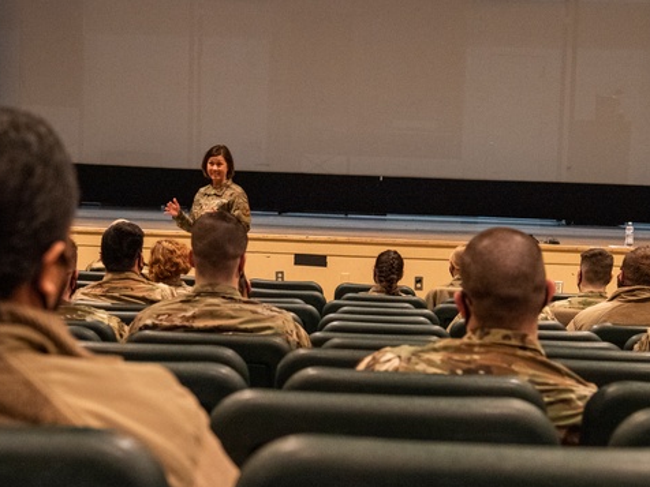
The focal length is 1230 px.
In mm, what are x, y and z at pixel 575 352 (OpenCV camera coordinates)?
(597, 262, 2958)

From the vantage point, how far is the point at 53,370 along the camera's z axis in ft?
3.82

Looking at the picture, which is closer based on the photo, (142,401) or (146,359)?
(142,401)

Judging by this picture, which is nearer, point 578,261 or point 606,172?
point 578,261

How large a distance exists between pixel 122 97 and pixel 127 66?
12.9 inches

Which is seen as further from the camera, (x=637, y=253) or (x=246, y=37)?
(x=246, y=37)

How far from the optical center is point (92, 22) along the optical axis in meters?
12.9

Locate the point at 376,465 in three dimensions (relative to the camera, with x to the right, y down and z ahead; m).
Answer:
(0.04, 0.16, 0.89)

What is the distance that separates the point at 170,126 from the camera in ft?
42.3

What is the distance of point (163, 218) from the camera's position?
11.8 meters

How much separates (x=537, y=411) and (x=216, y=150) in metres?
6.83

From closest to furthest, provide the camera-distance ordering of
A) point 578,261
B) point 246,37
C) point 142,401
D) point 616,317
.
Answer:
point 142,401 → point 616,317 → point 578,261 → point 246,37

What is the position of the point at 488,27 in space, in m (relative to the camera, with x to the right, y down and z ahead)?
(1.67, -2.20, 12.88)

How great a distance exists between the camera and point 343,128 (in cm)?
1289

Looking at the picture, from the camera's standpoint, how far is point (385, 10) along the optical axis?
1282cm

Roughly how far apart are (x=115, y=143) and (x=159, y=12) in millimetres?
1426

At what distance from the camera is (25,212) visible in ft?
4.12

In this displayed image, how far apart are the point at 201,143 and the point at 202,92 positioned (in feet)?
1.76

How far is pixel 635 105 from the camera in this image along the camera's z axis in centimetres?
1296

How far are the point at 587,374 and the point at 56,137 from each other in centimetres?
155

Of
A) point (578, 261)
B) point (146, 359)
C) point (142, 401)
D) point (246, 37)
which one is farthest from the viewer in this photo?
point (246, 37)

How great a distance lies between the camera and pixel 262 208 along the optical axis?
13331mm

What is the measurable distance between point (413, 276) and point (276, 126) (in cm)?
358
